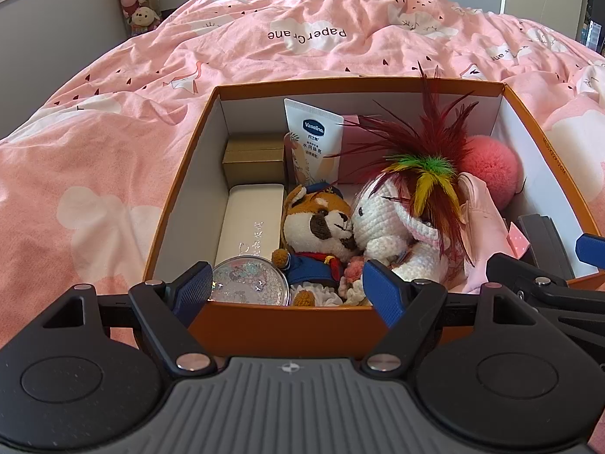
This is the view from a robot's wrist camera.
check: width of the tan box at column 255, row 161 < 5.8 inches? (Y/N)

Y

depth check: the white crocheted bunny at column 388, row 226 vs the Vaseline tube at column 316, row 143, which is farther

The more distant is the Vaseline tube.

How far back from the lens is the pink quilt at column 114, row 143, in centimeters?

The camera is 34 centimeters from the pink quilt at column 114, row 143.

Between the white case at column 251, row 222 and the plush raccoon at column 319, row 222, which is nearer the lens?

The plush raccoon, I think.

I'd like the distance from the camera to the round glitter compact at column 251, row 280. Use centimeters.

Maybe 24 centimeters.

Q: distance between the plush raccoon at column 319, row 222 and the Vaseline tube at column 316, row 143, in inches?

3 inches or so.

